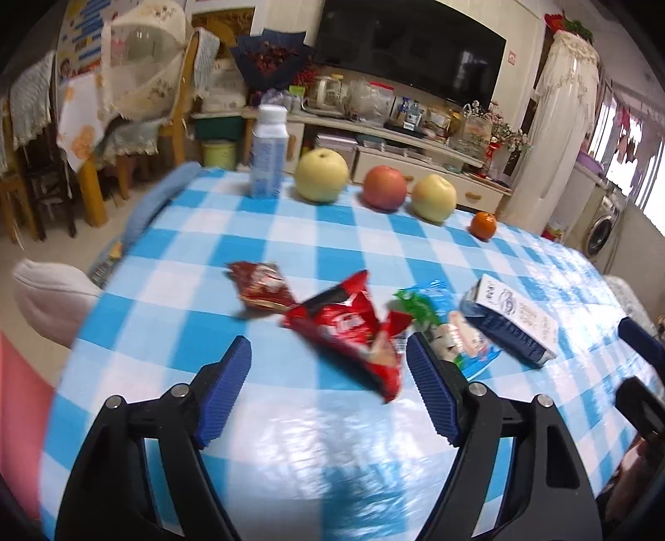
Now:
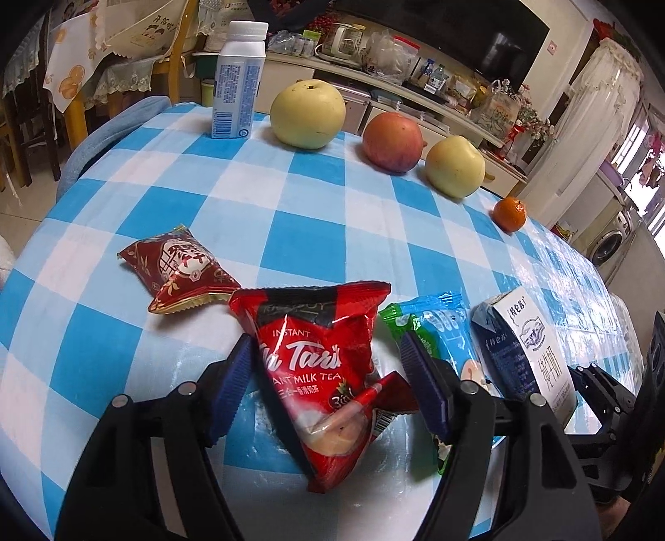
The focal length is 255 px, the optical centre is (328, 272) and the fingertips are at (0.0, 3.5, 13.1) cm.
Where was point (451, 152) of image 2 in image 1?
[428, 187]
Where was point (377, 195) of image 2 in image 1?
[379, 229]
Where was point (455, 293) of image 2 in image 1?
[441, 281]
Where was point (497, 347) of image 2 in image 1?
[489, 324]
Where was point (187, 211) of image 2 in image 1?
[256, 250]
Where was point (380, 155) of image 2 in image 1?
[377, 199]
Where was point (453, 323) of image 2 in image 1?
[440, 293]
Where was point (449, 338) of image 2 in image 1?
[437, 300]
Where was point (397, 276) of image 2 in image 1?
[402, 278]
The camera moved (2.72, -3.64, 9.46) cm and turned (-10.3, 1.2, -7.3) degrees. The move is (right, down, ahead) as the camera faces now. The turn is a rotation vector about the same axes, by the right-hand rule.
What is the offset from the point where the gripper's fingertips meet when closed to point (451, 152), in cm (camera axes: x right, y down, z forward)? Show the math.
Match in image 1: (428, 187)
Lens distortion: too large to triangulate
Depth: about 25.3 cm
Right of the camera: about 14.6 cm
Down from the camera: about -14.2 cm
Offset = (right, down, depth) - fingertips = (14.6, -14.2, 25.3) - (0.0, 3.5, 13.1) = (14.6, -17.7, 12.2) cm
Between the fingers? no
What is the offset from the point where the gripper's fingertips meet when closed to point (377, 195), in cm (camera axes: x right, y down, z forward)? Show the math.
Match in image 1: (379, 229)
Lens distortion: small
Corrected for the turn = (379, 229) rotated by (10.3, -1.2, 7.3) degrees = (384, 187)
Shift in y = 187 - 195 = -8 px, too small to triangulate
Depth: about 23.9 cm
Right of the camera: about 4.7 cm
Down from the camera: about -7.5 cm
Offset = (right, down, depth) - fingertips = (4.7, -7.5, 23.9) - (0.0, 3.5, 13.1) = (4.7, -11.0, 10.8) cm
Between the fingers? no
